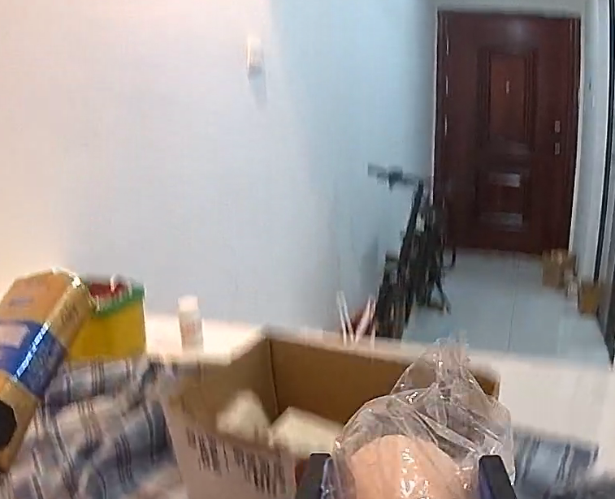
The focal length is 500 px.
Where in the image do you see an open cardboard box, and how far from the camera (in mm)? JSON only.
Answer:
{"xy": [271, 380], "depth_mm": 438}

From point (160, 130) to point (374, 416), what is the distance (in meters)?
1.16

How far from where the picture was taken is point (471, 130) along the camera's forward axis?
396.7cm

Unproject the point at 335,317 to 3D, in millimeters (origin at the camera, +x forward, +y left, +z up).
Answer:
(2303, -127, -315)

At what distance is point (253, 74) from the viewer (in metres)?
1.51

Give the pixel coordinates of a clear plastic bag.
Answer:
(409,496)

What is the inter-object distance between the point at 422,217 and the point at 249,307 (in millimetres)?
1369

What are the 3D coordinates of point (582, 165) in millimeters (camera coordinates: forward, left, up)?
(3469, -2098, 742)

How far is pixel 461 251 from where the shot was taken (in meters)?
4.15

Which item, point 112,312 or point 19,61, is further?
point 19,61

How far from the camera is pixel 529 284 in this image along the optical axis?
10.871ft

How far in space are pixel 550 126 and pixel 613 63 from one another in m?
1.21

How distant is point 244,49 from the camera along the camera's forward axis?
56.85 inches

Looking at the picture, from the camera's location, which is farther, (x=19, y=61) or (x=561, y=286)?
(x=561, y=286)

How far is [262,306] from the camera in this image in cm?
167.4

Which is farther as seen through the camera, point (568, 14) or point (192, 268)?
point (568, 14)

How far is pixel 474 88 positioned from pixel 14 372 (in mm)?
4240

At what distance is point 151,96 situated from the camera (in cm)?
111.4

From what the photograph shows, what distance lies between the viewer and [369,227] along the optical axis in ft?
8.85
